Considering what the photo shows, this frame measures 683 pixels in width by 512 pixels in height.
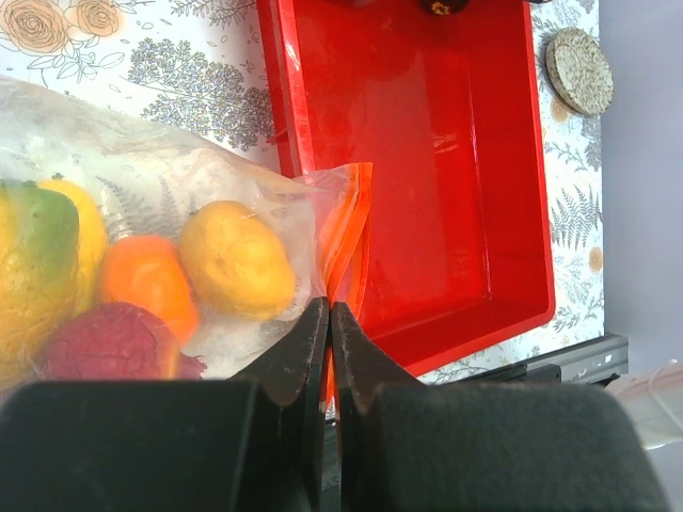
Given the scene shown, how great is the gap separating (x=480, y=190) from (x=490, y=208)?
2.5cm

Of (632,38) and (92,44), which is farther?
(632,38)

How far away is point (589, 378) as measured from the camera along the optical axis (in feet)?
2.12

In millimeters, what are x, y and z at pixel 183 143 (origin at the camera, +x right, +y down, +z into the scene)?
(-120, -93, 333)

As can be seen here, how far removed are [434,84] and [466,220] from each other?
0.16m

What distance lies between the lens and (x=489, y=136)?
0.48m

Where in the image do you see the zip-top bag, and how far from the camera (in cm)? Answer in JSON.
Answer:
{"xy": [160, 180], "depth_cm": 32.5}

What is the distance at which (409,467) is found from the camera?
1.13 inches

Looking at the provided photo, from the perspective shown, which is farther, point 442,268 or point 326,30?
point 442,268

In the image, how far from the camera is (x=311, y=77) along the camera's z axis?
1.264 ft

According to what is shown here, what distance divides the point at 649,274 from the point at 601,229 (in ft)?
0.34

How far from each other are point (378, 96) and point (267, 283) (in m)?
0.26

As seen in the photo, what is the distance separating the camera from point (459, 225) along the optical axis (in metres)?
0.48

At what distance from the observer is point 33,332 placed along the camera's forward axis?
205 mm

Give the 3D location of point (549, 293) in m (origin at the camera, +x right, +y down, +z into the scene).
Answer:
(0.236, 0.037, 0.454)

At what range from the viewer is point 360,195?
160 mm

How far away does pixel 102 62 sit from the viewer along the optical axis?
0.30 m

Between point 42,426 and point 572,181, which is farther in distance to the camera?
point 572,181
